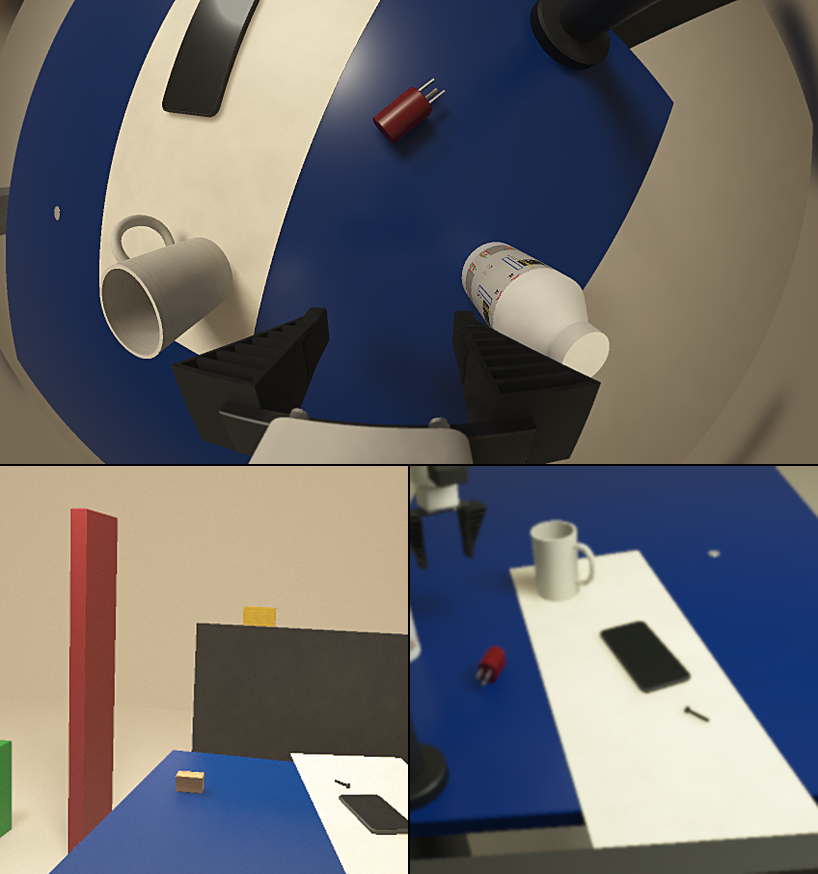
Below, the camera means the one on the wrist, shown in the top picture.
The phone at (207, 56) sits 8.5 inches from the camera.
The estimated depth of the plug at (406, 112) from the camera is 8.4 inches.
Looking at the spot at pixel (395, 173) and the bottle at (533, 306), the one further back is the spot at pixel (395, 173).
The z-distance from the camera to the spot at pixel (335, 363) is 11.0 inches.
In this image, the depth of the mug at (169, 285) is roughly 6.5 inches.
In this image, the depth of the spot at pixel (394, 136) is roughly 8.7 inches.
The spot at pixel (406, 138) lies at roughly 9.9 inches from the camera.
